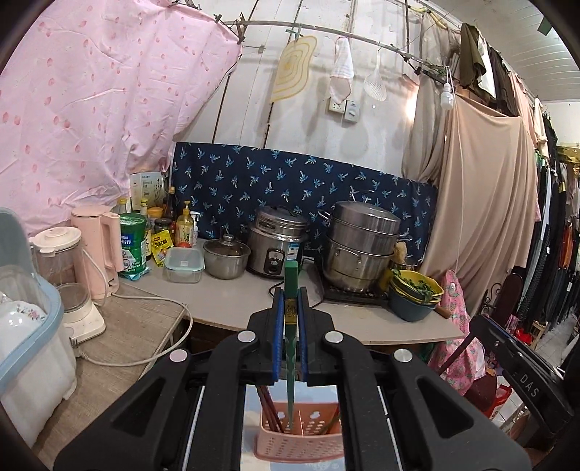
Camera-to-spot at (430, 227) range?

105.2 centimeters.

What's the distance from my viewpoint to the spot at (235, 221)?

113.7 centimeters.

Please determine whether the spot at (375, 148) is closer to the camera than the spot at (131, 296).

No.

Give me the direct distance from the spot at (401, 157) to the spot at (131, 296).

145.2 centimeters.

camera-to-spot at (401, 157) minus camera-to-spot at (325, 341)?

109.2 centimeters.

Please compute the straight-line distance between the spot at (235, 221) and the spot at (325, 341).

111.0 centimeters.

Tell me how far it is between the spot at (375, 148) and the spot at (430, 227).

54.3 centimeters.

